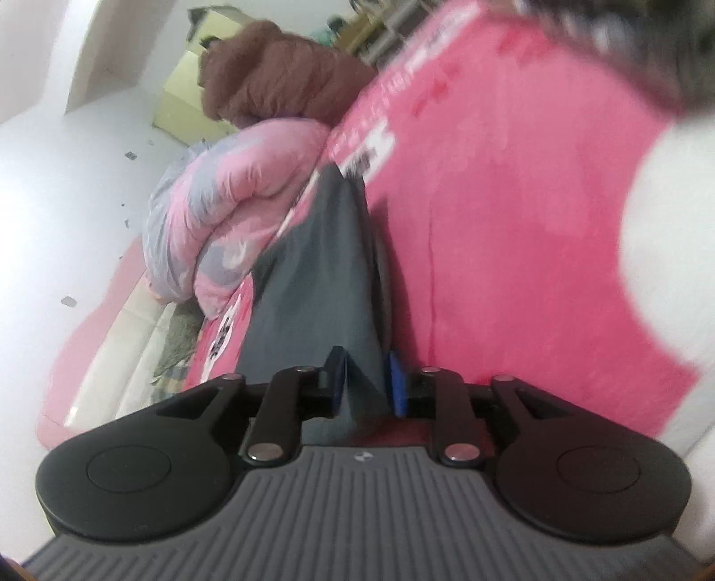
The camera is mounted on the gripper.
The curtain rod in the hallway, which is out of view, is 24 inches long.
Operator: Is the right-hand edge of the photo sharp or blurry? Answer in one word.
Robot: Blurry
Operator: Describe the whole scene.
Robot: A black gripper at the bottom of the view is over a bed or similar surface with a pink and white cover, and a piece of dark grey fabric lies between its two sides. Beyond it are a folded pink and grey-blue bedding item and a brown, soft-looking bundle. The view is tilted, with a pale floor on the left.
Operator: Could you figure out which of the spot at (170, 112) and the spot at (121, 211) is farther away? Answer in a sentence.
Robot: I think the spot at (170, 112).
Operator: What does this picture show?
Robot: It shows a black gripper reaching toward a dark grey cloth on a pink and white cover, with soft bedding in the background.
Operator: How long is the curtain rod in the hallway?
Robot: The curtain rod in the hallway is 24 inches long.
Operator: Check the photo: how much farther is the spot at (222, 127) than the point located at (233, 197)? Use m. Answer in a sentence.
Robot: The spot at (222, 127) sits 1.30 meters further back.
